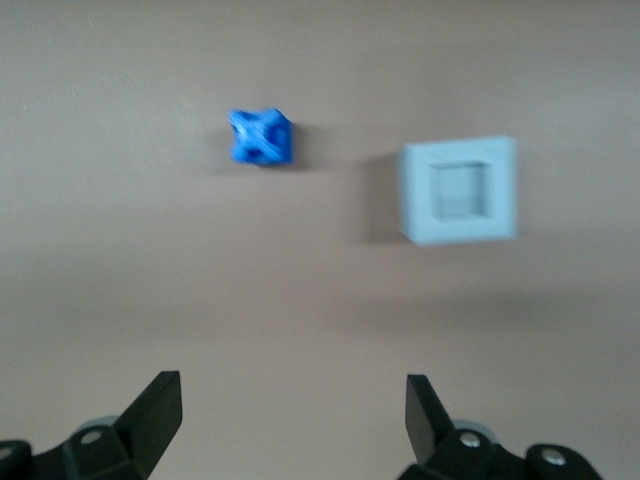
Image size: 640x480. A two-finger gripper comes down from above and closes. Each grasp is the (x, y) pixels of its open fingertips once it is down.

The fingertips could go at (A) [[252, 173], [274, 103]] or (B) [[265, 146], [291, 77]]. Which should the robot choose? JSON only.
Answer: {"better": "A", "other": "finger_hits_object"}

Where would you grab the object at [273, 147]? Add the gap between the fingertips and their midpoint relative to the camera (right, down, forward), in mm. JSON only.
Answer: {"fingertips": [[228, 139], [300, 138]], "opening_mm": 71, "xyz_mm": [-58, -99, 375]}

